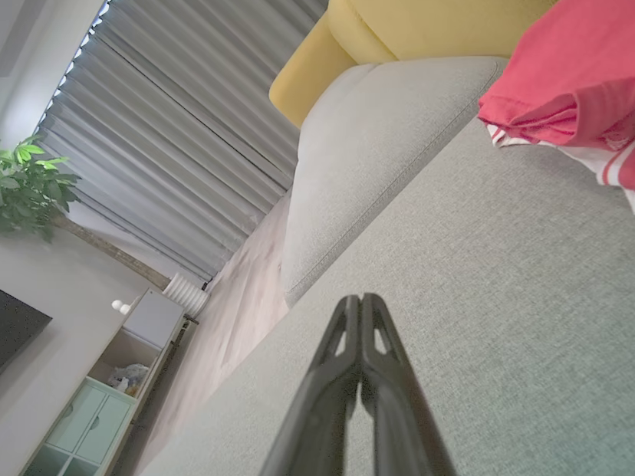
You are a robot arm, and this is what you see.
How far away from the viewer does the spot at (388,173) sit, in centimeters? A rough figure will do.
60

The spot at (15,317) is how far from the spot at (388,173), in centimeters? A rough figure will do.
279

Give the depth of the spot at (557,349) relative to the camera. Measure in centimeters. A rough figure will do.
15

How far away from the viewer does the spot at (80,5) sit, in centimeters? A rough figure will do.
317

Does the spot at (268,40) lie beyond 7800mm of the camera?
nope

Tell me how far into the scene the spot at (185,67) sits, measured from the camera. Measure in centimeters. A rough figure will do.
338

